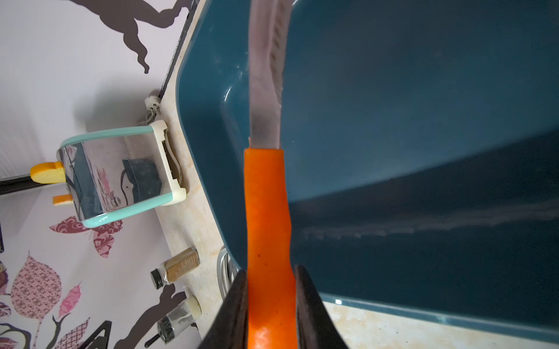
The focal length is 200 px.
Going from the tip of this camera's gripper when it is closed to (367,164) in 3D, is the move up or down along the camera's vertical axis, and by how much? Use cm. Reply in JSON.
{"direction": "up", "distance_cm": 5.5}

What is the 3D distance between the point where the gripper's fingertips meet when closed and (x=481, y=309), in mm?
102

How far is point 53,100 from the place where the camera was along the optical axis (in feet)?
1.29

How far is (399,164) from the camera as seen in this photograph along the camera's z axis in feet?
0.51

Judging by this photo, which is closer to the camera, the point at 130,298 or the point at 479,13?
the point at 479,13

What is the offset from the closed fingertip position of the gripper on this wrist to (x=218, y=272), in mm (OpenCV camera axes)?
(-123, 164, 344)

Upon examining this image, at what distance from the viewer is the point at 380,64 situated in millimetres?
149

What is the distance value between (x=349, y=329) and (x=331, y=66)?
0.27 m

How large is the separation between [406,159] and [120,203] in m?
0.47

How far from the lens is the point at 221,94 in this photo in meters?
0.27

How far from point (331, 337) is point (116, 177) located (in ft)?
1.53

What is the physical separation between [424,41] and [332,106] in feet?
0.24

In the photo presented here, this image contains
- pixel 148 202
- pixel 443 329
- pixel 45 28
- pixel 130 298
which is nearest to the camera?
pixel 443 329

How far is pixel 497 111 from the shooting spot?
0.12 meters

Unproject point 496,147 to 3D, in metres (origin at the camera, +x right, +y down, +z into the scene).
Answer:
(0.135, -0.012, 0.118)

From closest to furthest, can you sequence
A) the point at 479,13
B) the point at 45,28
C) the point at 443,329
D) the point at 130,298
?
1. the point at 479,13
2. the point at 443,329
3. the point at 45,28
4. the point at 130,298

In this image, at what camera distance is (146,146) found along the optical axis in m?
0.43

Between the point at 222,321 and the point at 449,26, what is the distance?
187 mm

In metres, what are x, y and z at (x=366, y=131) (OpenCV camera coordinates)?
(0.078, -0.030, 0.165)

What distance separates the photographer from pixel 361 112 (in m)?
0.17

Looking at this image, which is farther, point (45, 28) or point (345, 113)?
point (45, 28)

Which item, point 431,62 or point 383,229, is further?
point 383,229

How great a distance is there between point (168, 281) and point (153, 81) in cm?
43.8

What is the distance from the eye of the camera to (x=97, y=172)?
1.217 feet

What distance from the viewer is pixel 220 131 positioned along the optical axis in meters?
0.28

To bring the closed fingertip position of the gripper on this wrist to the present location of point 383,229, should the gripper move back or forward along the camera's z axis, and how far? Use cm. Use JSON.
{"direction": "forward", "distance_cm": 7.7}

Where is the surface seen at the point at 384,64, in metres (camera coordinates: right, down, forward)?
(0.084, -0.074, 0.147)
